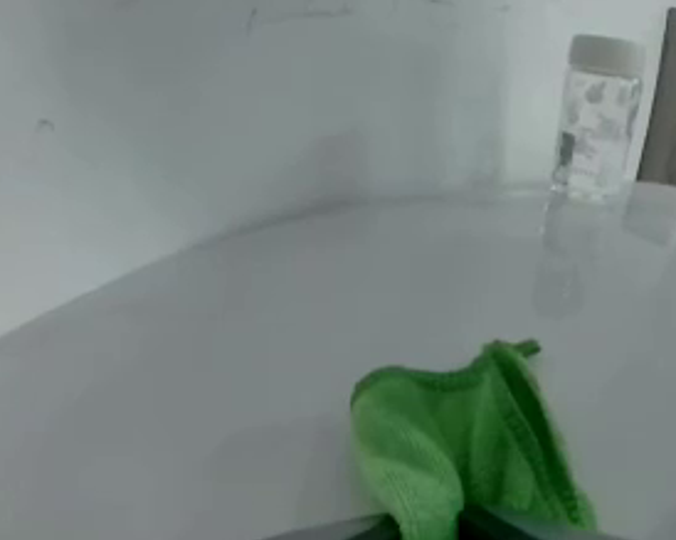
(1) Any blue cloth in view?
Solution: No
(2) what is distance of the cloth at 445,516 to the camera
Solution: 8.4 cm
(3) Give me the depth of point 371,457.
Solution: 10.5 cm
